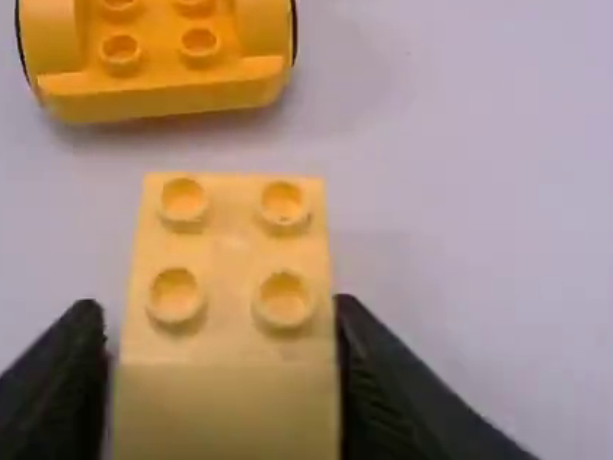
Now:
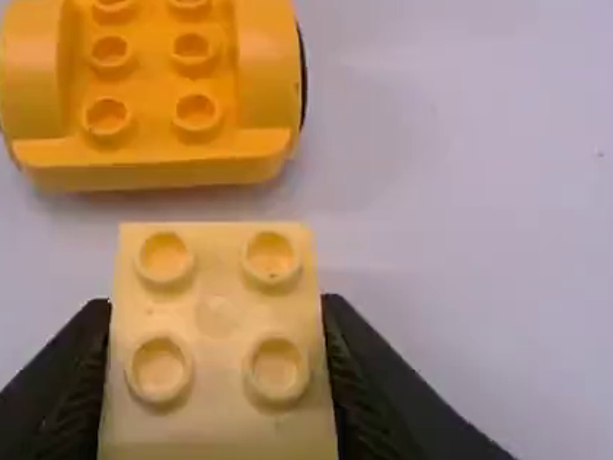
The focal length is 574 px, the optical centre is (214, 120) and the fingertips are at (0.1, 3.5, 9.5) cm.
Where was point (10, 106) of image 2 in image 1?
[35, 43]
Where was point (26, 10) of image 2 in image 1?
out of view
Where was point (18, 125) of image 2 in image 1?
[42, 61]
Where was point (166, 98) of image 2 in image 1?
[172, 33]
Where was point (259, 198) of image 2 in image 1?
[260, 122]
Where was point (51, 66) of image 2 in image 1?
[69, 7]
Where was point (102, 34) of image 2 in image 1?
out of view
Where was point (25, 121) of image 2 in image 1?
[48, 55]
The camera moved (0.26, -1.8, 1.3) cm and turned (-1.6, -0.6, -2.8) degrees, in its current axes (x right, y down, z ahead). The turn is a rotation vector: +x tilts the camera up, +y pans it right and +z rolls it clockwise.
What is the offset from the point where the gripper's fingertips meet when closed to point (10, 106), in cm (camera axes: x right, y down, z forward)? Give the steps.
In image 1: (35, 43)
Lens distortion: small
Without the rotation = (35, 43) rotated by (1.6, 0.6, 2.8) degrees = (45, 18)
Shift in y = 18 - 106 = -88 px
Pixels from centre = 18 - 120 = -102 px
Depth = (focal length * move down - pixels from centre * move ahead) / shift = (574 * (-1.8) - (-102) * 1.3) / (-88) = (-1033.2 - (-132.6)) / (-88) = -900.6 / (-88) = 10.2 cm
Right of the camera = (x - centre x) * depth / focal length = (10 - 214) * 10.2 / 574 = -3.6 cm
Down from the camera = (y - centre y) * depth / focal length = (106 - 120) * 10.2 / 574 = -0.2 cm
Offset = (right, down, depth) - fingertips = (-3.6, -0.2, 10.2) - (0.1, 3.5, 9.5) = (-3.7, -3.7, 0.7) cm
Would closing now pinch that exact spot? no
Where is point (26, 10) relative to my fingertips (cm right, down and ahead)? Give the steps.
In image 1: out of view, so can't triangulate
Estimated depth ~ 10.9 cm
Right of the camera = (x - centre x) * depth / focal length = (26 - 214) * 10.9 / 574 = -3.6 cm
Down from the camera = (y - centre y) * depth / focal length = (10 - 120) * 10.9 / 574 = -2.1 cm
Offset = (right, down, depth) - fingertips = (-3.6, -2.1, 10.9) - (0.1, 3.5, 9.5) = (-3.7, -5.6, 1.4) cm
Would closing now pinch that exact spot? no
